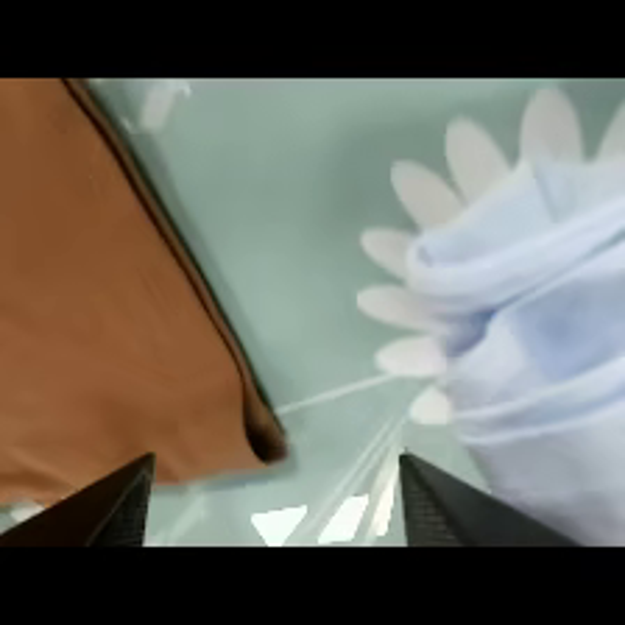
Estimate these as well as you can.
**Question:** Calculate the distance from the surface at (232, 227) to the surface at (113, 414). (Unit: centimetres) Use a full sentence.
**Answer:** The Euclidean distance from the surface at (232, 227) to the surface at (113, 414) measures 12.9 cm.

**Question:** How far is the surface at (57, 489) beyond the surface at (274, 383) as seen from the camera? (Unit: centimetres) Use a full sentence.
**Answer:** With the surface at (274, 383) set to zero depth, the surface at (57, 489) sits at 11.0 cm.

**Question:** The surface at (140, 358) from the surface at (246, 319), distance? (Unit: centimetres) Use a full sentence.
**Answer:** The surface at (246, 319) lies at a distance from the surface at (140, 358) of about 6.2 cm.

**Question:** In this picture, how far from the camera is the surface at (113, 414)? (Unit: centimetres) Use a full sentence.
**Answer:** The range from the camera to the surface at (113, 414) is 31.0 cm.

**Question:** Quick one: the surface at (313, 232) nearer the lens than the surface at (140, 358)? Write 1 for yes and 0 for no.
**Answer:** 1

**Question:** I need the actual distance from the surface at (57, 489) to the surface at (274, 383), not the on-screen one. (Unit: centimetres) Use a full sentence.
**Answer:** From the surface at (57, 489) to the surface at (274, 383) it is 17.8 cm.

